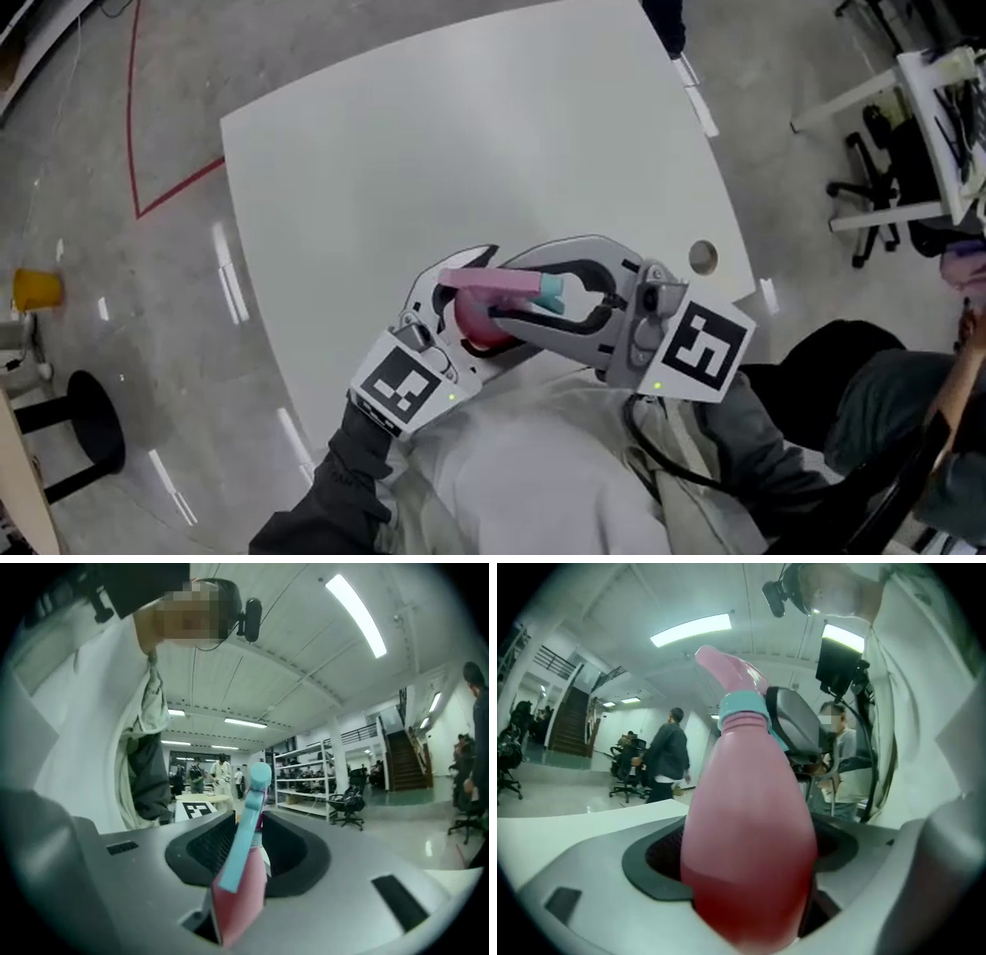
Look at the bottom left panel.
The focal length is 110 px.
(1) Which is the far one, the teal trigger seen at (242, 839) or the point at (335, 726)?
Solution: the point at (335, 726)
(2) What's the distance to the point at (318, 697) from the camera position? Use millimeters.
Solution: 2257 mm
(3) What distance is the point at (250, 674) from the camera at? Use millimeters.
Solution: 1801 mm
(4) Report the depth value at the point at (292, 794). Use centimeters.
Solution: 344.4 cm
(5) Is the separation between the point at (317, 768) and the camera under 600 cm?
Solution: yep
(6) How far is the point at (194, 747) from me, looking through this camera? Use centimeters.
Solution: 462.6 cm
